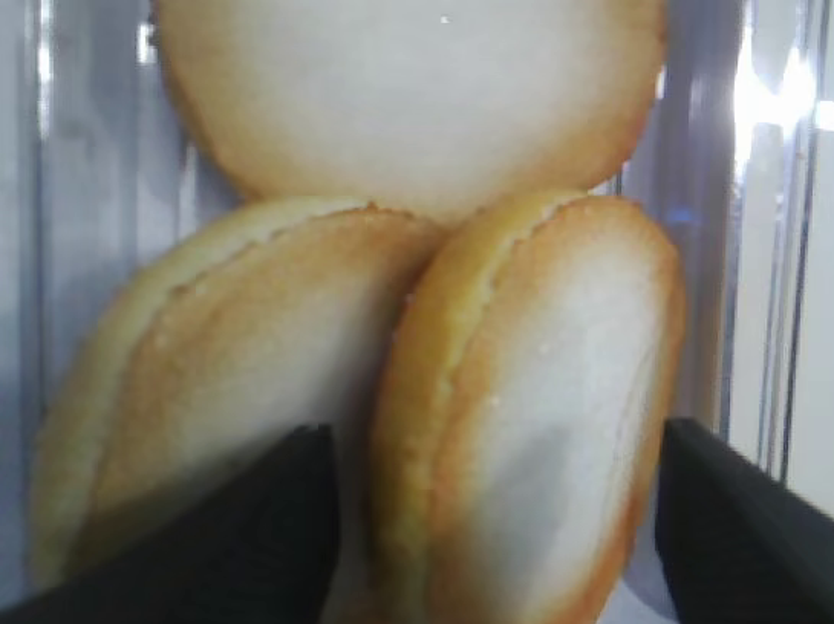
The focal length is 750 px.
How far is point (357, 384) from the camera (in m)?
0.126
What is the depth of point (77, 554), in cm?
10.4
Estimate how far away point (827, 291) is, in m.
0.206
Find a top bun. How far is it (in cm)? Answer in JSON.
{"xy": [433, 107], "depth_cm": 14.2}
